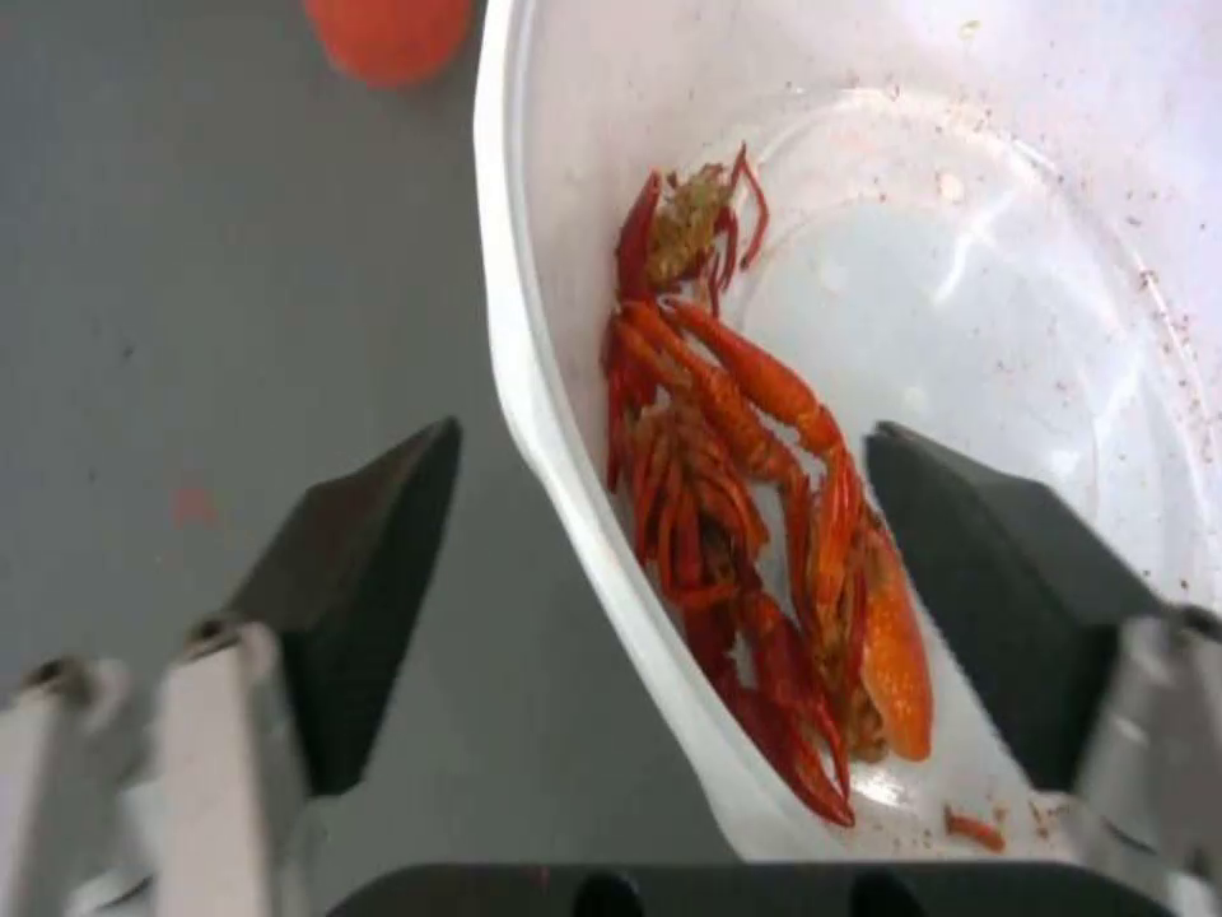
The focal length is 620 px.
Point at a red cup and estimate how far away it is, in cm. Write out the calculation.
Pixel: (388, 42)
Edges: (322, 43), (460, 43)
Size in the image = 460 - 322 = 138 px
Physical size ≈ 4.7 cm
Depth = focal length × physical size / size in the image = 620 × 4.7 / 138 = 21.1 cm
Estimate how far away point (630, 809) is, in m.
0.156
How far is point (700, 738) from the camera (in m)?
0.077
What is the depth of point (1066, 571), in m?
0.082
